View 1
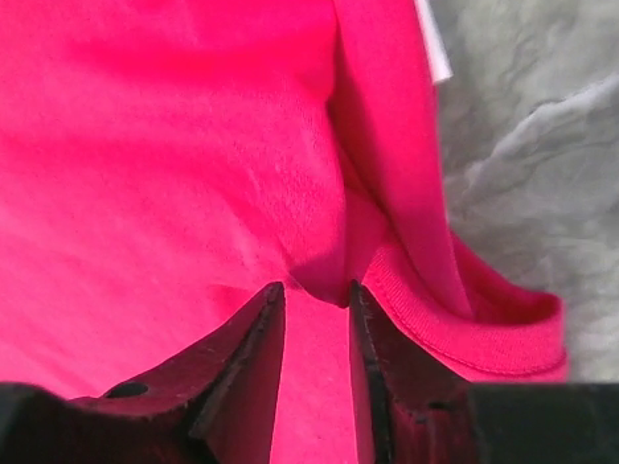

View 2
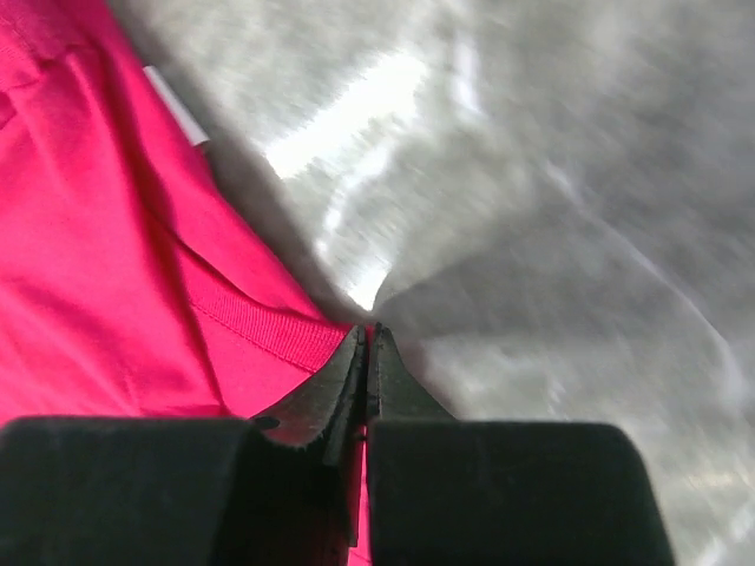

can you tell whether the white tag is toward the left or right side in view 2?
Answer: Left
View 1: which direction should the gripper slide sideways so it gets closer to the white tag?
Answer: Right
